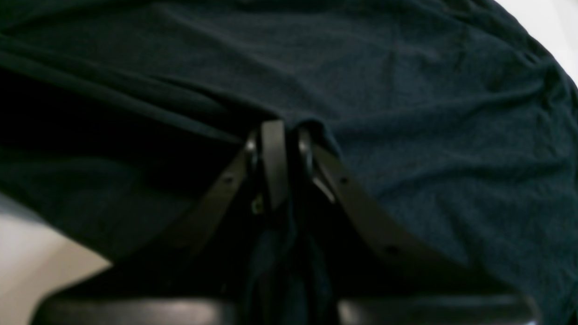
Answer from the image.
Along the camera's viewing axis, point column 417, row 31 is 19.4 centimeters out.
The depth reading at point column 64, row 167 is 12.9 centimeters.
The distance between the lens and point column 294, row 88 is 16.1 centimeters.
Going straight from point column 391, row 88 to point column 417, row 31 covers 6.3 centimeters.
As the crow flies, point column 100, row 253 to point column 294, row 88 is 13.5 centimeters.
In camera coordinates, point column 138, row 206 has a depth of 12.7 centimeters.
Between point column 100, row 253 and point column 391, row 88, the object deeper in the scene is point column 391, row 88.
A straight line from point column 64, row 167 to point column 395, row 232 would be 15.7 centimeters long.
